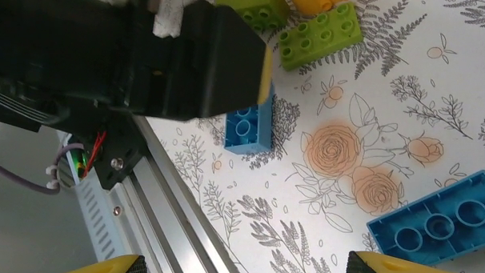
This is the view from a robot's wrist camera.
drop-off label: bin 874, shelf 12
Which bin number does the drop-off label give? The label gives bin 874.
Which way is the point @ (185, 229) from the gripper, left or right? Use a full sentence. The point @ (185, 229) is positioned to the gripper's left.
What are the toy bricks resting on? A tabletop with a botanical print.
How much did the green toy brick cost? Can't tell from the photo.
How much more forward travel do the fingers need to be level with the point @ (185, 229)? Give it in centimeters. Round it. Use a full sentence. Moving straight along its axis, the tool tip reaches the level of the point @ (185, 229) after 15 cm.
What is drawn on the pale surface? It has line-drawn ferns, leafy sprigs and peach-orange roses on it.
